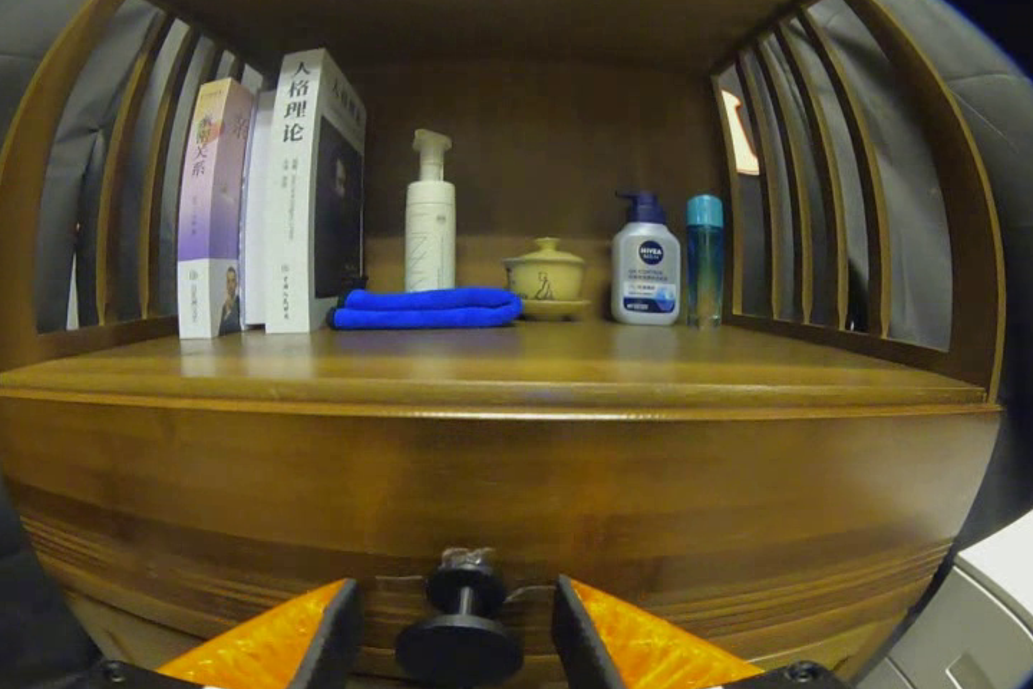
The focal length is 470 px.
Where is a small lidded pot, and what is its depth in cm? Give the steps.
Pixel: (547, 277)
Edge pixels: (507, 281), (585, 278)
Size in the image = √((585 - 507)² + (281 - 278)²) = 78 px
Actual size ≈ 6.8 cm
Depth = focal length · actual size / size in the image = 470 · 6.8 / 78 = 41.0 cm
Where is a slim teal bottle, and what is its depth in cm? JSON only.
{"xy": [705, 254], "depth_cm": 37.1}
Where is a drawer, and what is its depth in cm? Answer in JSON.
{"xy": [485, 513], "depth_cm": 15.2}
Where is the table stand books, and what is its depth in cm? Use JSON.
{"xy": [270, 204], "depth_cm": 28.3}
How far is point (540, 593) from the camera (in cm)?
15.5
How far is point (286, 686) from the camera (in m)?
0.079
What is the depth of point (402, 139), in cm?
44.1
